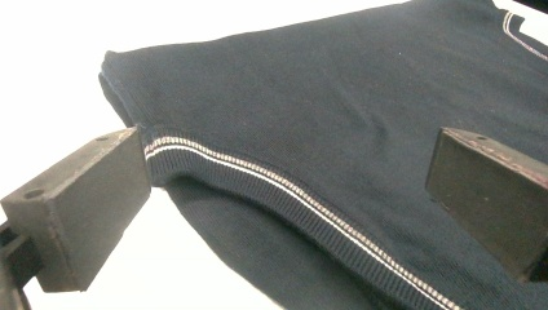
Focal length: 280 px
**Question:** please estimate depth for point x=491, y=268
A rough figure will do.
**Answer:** 15 cm

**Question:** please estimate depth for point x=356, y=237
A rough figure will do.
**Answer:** 15 cm

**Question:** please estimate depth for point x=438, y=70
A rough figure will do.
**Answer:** 29 cm

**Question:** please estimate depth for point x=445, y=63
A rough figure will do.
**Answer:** 30 cm

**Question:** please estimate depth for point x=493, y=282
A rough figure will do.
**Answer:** 15 cm

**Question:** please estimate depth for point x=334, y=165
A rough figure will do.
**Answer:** 19 cm

